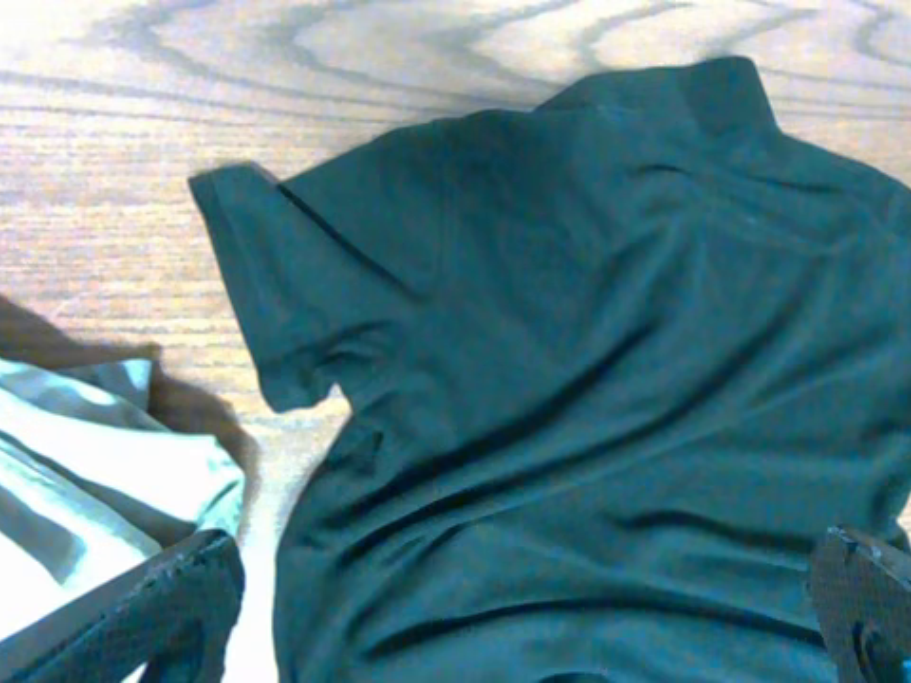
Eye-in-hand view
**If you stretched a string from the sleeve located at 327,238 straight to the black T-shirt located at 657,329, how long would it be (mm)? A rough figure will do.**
220

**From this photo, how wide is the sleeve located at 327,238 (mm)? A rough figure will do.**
128

